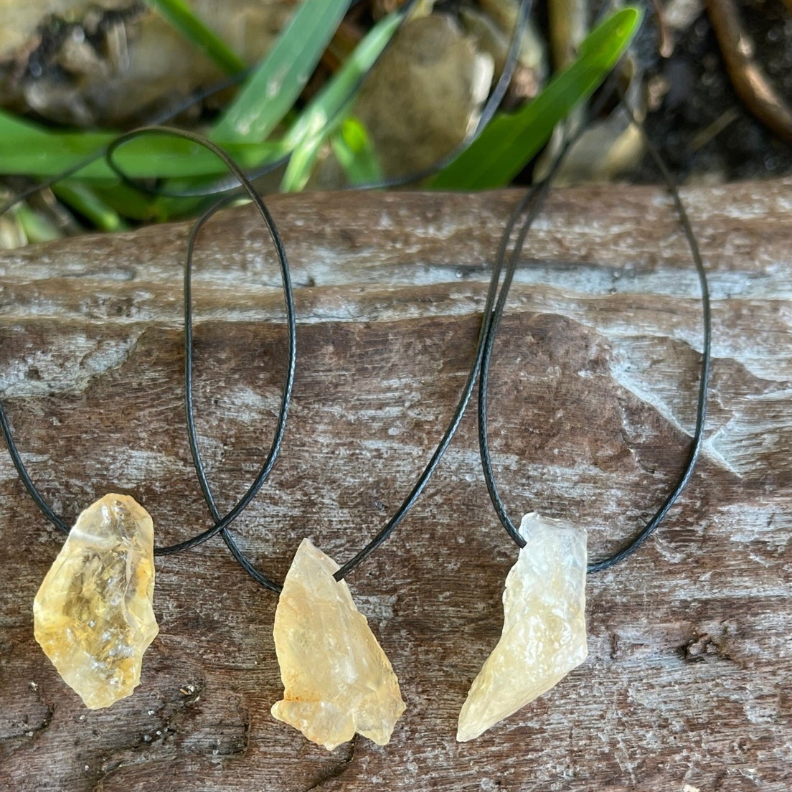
How far back from the lens is the twig seen at x=739, y=40 in cm? -> 35.9
How far is the small stone seen at x=532, y=626 from where the picture was taken in cm? -> 25.7
From where this photo was taken, how far away is point x=204, y=634 in cm? -> 27.0
How far away does point x=704, y=605 sit from the point where this was shot in cm? -> 26.5
distance from camera to point x=389, y=777 in cm? -> 26.2
Give me the depth of point x=664, y=116. Use cm. -> 36.6
